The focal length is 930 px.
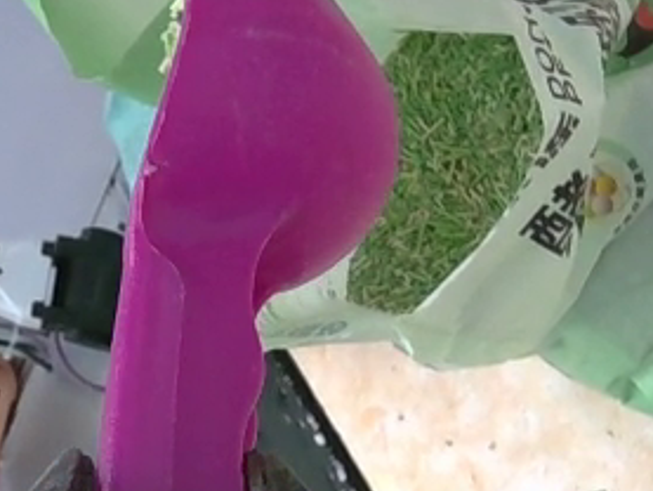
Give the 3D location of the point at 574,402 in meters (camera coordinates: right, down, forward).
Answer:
(0.120, 0.078, 0.465)

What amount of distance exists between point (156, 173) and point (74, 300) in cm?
54.7

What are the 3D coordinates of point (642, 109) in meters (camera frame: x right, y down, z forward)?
(0.111, -0.047, 0.351)

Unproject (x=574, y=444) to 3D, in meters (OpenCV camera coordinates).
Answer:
(0.119, 0.097, 0.457)

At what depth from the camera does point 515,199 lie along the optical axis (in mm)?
252

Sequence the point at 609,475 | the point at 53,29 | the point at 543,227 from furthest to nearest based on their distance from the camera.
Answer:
1. the point at 609,475
2. the point at 543,227
3. the point at 53,29

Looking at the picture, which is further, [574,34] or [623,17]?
[623,17]

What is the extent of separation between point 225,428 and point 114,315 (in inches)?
22.36

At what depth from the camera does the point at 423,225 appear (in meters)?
0.427

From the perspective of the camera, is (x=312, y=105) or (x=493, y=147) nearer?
(x=312, y=105)

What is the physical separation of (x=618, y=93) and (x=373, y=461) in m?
0.297

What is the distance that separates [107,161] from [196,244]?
901 millimetres

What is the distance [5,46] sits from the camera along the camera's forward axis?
0.898 metres

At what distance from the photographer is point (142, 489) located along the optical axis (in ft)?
0.391

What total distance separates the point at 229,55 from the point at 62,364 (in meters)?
0.929

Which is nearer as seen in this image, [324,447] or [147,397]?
[147,397]

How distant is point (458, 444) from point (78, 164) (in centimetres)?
62.6

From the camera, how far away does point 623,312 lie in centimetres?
37.2

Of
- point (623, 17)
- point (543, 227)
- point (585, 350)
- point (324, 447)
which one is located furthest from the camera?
point (324, 447)

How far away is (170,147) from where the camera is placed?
0.496ft

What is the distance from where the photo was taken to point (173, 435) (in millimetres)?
126

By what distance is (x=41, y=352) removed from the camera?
1055 mm

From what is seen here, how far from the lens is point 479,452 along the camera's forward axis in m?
0.503
